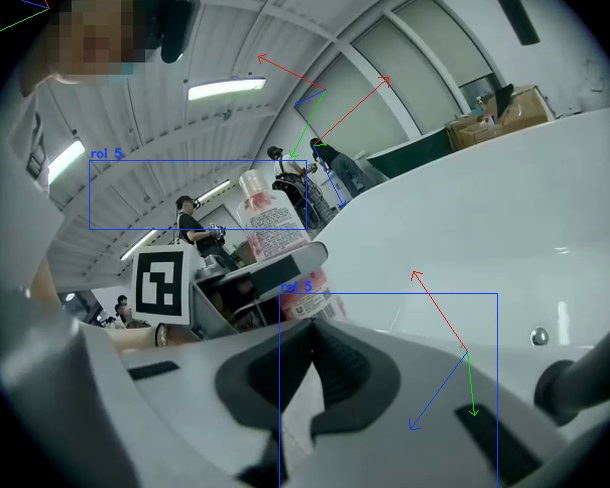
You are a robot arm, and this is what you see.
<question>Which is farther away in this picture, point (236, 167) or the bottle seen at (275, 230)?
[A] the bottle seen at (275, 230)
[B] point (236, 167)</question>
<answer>[B]</answer>
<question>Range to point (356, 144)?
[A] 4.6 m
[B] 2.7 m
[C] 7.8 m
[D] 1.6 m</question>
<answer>[B]</answer>
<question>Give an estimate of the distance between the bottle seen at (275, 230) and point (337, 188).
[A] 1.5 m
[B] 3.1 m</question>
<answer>[B]</answer>
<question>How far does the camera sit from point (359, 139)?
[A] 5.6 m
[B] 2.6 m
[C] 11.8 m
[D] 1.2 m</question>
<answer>[B]</answer>
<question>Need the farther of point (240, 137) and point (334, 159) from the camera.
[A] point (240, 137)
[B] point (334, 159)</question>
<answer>[A]</answer>
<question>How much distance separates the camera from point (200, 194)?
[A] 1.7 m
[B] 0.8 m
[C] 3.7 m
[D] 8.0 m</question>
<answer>[C]</answer>
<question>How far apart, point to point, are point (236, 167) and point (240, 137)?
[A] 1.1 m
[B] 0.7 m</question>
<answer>[A]</answer>
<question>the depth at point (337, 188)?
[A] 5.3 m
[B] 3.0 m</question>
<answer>[B]</answer>
